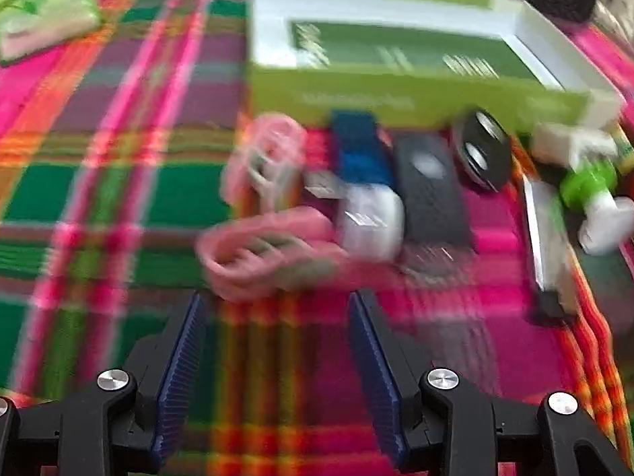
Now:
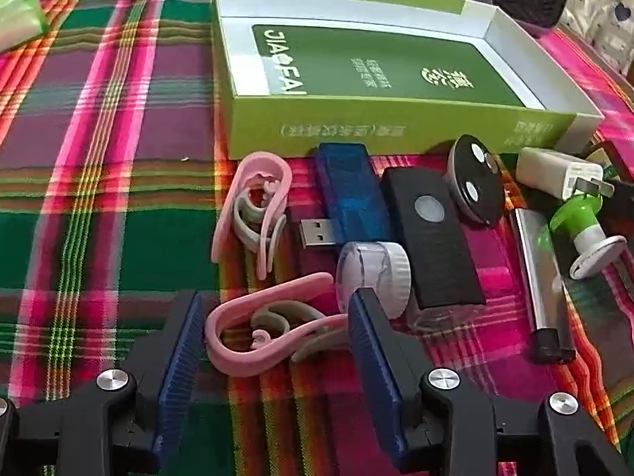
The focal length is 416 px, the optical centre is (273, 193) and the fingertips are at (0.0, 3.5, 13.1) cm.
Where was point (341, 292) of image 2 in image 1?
[339, 237]
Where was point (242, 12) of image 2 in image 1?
[277, 7]
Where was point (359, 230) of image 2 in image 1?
[361, 182]
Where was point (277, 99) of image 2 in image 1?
[292, 69]
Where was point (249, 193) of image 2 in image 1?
[265, 149]
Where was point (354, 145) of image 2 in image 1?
[364, 113]
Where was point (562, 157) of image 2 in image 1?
[573, 131]
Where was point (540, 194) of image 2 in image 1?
[553, 168]
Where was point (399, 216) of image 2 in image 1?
[398, 171]
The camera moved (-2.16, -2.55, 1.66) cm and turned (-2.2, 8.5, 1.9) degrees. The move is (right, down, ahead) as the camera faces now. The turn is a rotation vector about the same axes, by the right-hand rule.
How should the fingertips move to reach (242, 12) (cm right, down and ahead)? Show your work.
Same point in image 1: (277, 7)
Lens distortion: too large to triangulate
Depth: about 27.2 cm
Right of the camera: about -2.1 cm
Down from the camera: about -12.7 cm
From the fingertips = (right, down, depth) - fingertips = (-2.1, -12.7, 27.2) - (0.0, 3.5, 13.1) = (-2.1, -16.2, 14.1) cm
Between the fingers? no
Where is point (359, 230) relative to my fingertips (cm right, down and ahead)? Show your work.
Same point in image 1: (361, 182)
Lens distortion: small
With the camera's turn undone = (361, 182) rotated by (2.2, -8.5, -1.9) degrees = (297, 164)
Parallax in y = 164 - 230 = -66 px
Pixels from centre = 164 - 193 = -29 px
Depth = (focal length * move down - pixels from centre * move ahead) / parallax = (416 * (-2.55) - (-29) * 1.66) / (-66) = (-1060.8 - (-48.14)) / (-66) = -1012.66 / (-66) = 15.3 cm
Right of the camera = (x - centre x) * depth / focal length = (359 - 273) * 15.3 / 416 = 3.2 cm
Down from the camera = (y - centre y) * depth / focal length = (230 - 193) * 15.3 / 416 = 1.4 cm
From the fingertips = (right, down, depth) - fingertips = (3.2, 1.4, 15.3) - (0.0, 3.5, 13.1) = (3.2, -2.1, 2.2) cm
Between the fingers? no
